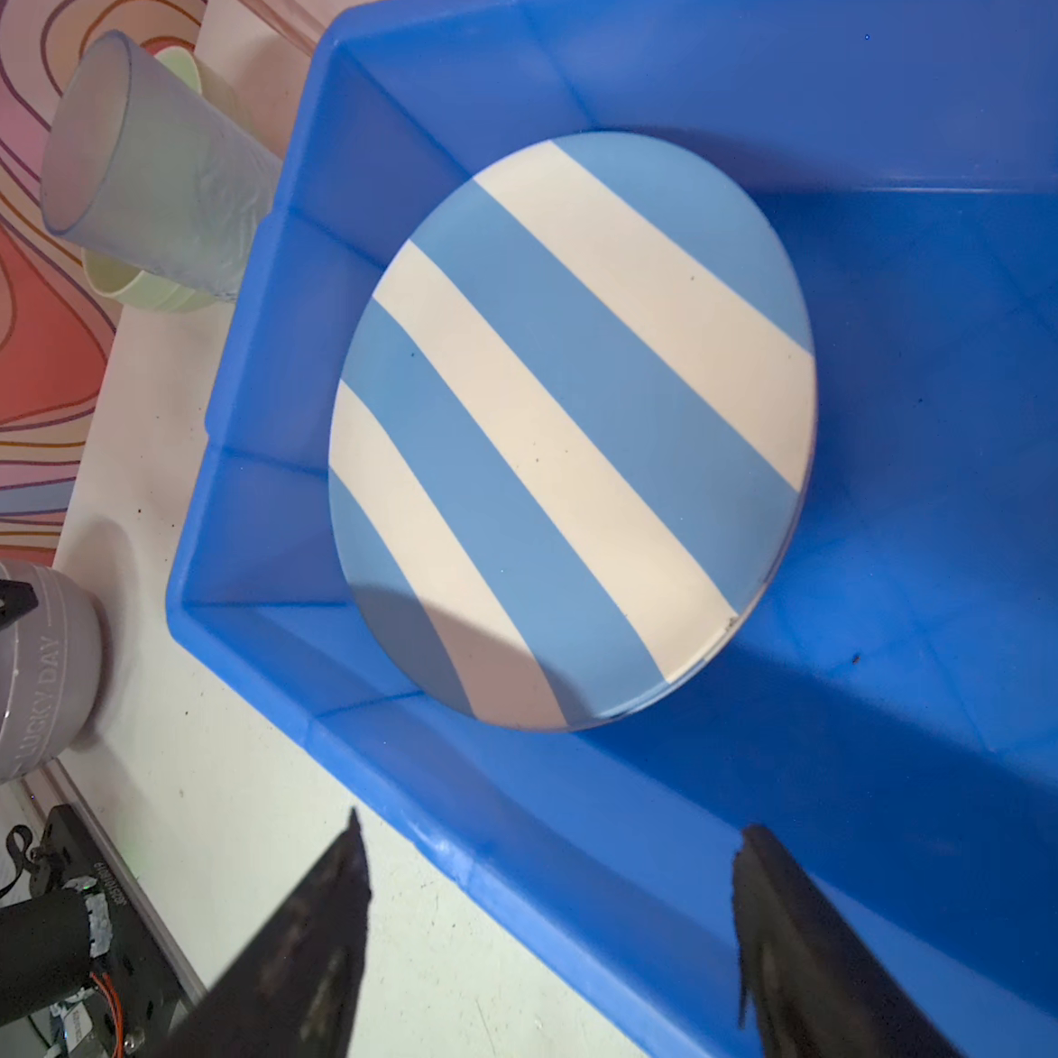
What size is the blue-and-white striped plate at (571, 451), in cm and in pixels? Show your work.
Physical size ~ 19.8 cm
Opposite edges: (505, 725), (640, 136)
Size in pixels = sqrt((640 - 505)**2 + (725 - 136)**2) = 604 px
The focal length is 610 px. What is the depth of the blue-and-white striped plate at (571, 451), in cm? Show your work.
Depth = focal length * physical size / size in pixels = 610 * 19.8 / 604 = 20.0 cm
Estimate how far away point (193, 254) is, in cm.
28.1
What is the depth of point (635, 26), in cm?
17.9
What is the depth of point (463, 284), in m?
0.252
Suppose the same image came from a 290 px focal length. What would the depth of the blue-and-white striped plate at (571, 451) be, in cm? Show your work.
Depth = focal length * physical size / size in pixels = 290 * 19.8 / 604 = 9.5 cm
